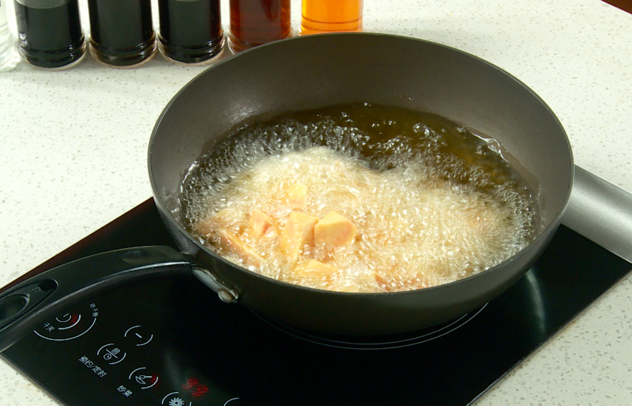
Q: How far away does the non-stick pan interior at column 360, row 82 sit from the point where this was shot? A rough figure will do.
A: The camera is 31 in from the non-stick pan interior at column 360, row 82.
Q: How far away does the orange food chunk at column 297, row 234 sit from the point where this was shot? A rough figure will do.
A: The camera is 26 in from the orange food chunk at column 297, row 234.
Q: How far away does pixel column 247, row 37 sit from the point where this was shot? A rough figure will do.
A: The camera is 34 in from pixel column 247, row 37.
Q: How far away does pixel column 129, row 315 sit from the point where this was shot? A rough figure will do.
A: The camera is 25 in from pixel column 129, row 315.
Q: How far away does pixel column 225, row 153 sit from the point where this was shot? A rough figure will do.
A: The camera is 29 in from pixel column 225, row 153.
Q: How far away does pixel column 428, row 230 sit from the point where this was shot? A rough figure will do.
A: The camera is 27 in from pixel column 428, row 230.
